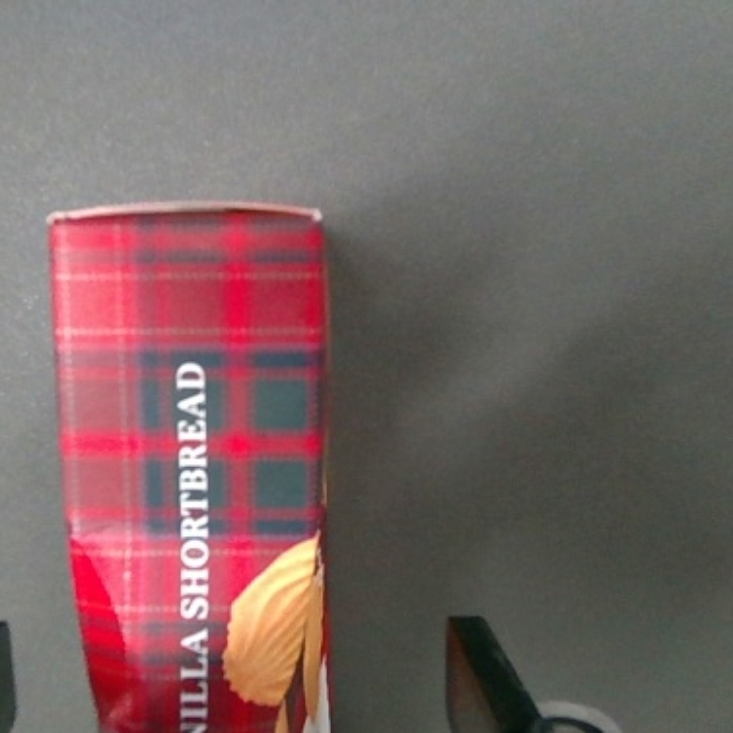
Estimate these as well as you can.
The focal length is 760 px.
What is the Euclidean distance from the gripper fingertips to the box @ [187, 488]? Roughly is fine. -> about 0.06 m
